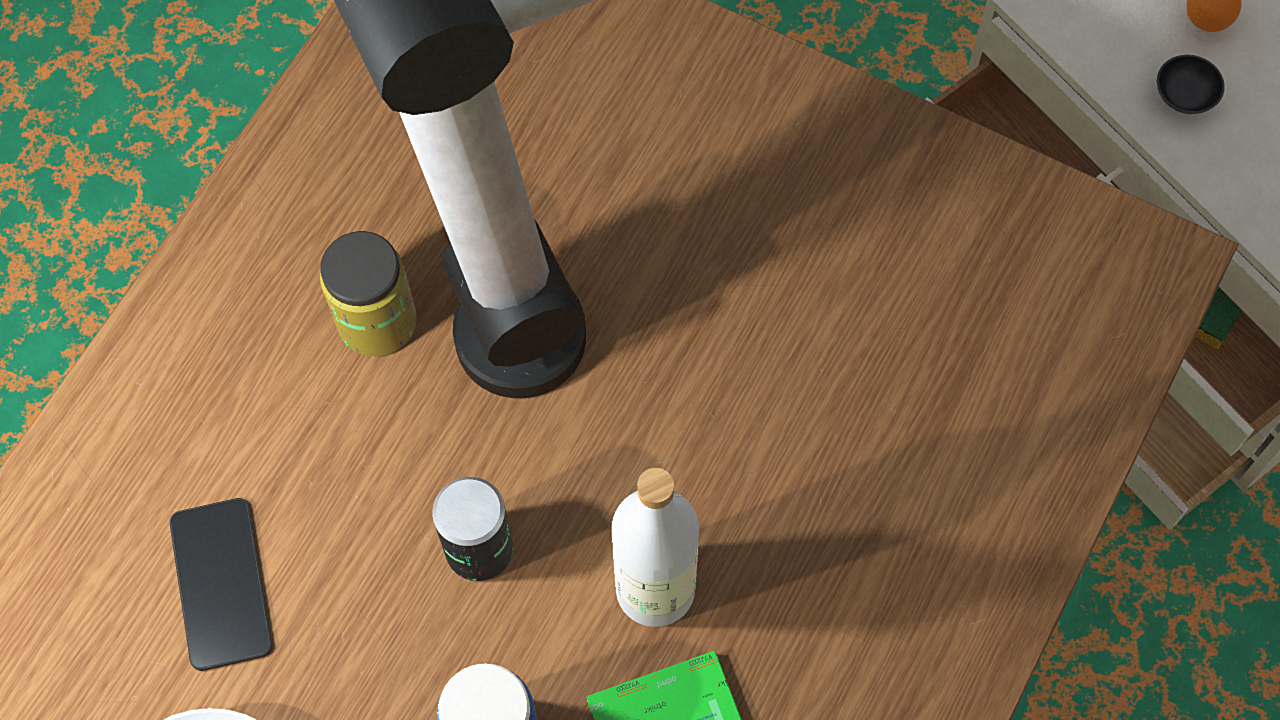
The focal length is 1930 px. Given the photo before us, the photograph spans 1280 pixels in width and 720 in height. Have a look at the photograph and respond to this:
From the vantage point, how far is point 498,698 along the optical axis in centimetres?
167.6

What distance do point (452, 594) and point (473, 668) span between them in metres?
0.17

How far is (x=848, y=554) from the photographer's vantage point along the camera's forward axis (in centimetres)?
186.4

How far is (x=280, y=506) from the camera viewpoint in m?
1.89

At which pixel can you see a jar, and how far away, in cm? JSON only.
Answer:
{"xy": [368, 293], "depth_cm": 182.9}

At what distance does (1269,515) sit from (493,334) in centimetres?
139.9

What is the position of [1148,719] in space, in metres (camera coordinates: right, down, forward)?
(0.686, 0.485, 2.610)

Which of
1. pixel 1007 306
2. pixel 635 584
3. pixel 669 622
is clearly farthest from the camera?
pixel 1007 306

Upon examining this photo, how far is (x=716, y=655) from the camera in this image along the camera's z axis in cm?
181.4

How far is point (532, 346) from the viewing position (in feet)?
6.04

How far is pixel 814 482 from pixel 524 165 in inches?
18.03

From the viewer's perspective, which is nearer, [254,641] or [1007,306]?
[254,641]

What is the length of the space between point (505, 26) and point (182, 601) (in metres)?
0.75

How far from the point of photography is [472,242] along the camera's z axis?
5.425 ft

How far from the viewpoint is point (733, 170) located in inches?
79.83

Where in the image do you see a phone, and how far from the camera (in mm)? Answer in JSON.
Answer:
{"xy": [220, 584], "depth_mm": 1849}

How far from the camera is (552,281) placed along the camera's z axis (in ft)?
5.93

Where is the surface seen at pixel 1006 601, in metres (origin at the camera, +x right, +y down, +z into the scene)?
(0.350, 0.230, 1.845)

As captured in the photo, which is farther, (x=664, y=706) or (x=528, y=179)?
(x=528, y=179)
